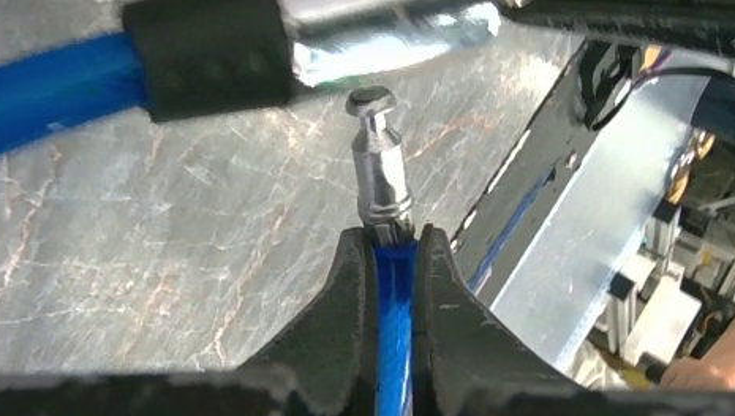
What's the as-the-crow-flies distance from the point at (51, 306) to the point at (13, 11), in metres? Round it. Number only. 0.08
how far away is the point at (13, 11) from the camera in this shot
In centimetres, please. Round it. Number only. 13
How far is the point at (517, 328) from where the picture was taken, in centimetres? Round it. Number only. 55
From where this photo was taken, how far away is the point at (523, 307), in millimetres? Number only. 543
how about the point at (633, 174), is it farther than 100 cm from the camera No.
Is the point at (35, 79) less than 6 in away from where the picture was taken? Yes.
